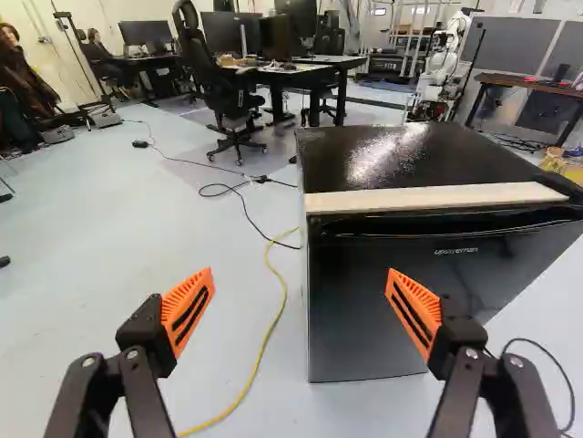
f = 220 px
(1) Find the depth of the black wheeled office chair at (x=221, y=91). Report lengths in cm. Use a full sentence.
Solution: Relative to the camera, the black wheeled office chair at (x=221, y=91) sits at a depth of 187.9 centimeters.
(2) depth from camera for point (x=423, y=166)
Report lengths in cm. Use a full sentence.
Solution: In camera coordinates, point (x=423, y=166) has a depth of 41.7 centimeters.
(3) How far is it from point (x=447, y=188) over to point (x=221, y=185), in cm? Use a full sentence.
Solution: Between point (x=447, y=188) and point (x=221, y=185), the distance is 187.0 centimeters.
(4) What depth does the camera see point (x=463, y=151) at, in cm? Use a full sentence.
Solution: Point (x=463, y=151) appears at a camera distance of 46.7 centimeters.
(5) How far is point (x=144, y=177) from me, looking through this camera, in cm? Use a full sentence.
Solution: Point (x=144, y=177) is at a depth of 211.0 centimeters.
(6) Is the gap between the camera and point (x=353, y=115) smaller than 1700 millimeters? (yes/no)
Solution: no
